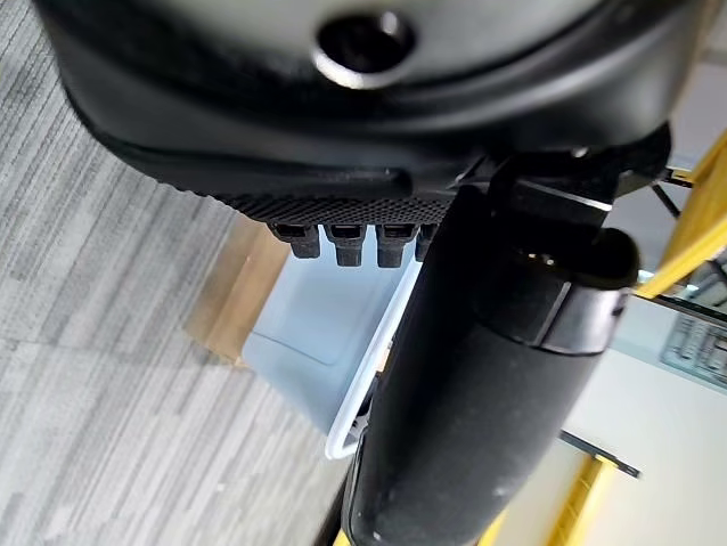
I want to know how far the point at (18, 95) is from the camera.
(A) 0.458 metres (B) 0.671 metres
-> A
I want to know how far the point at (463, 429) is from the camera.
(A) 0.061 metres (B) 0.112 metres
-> A
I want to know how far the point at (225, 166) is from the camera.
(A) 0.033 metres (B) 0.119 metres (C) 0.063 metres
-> C
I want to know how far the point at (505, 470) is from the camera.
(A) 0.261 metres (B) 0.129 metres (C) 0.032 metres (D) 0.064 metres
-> D
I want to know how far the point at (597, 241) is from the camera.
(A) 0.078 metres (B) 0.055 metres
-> B
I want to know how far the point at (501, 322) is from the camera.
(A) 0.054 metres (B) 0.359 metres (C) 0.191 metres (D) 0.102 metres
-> A
